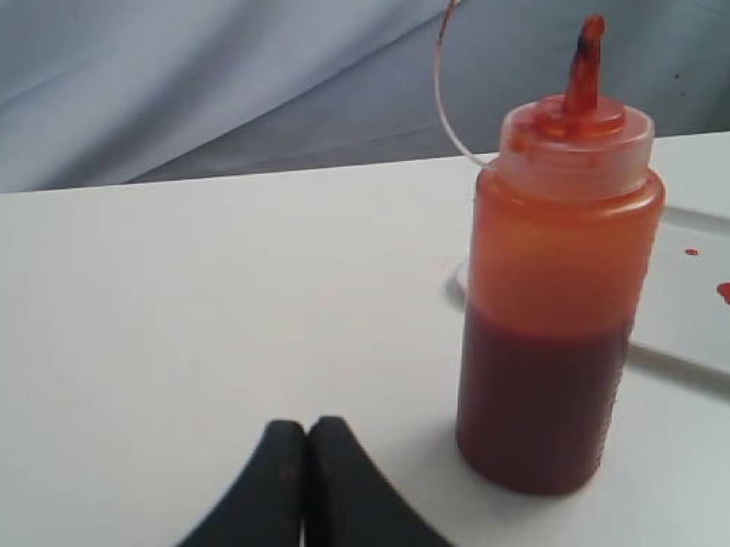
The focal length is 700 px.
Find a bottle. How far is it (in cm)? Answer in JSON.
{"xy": [558, 271], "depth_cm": 27.8}
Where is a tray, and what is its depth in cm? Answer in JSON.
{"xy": [702, 306], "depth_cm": 47.0}
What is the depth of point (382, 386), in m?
0.418
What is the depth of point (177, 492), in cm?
36.2
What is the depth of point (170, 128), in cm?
115.3
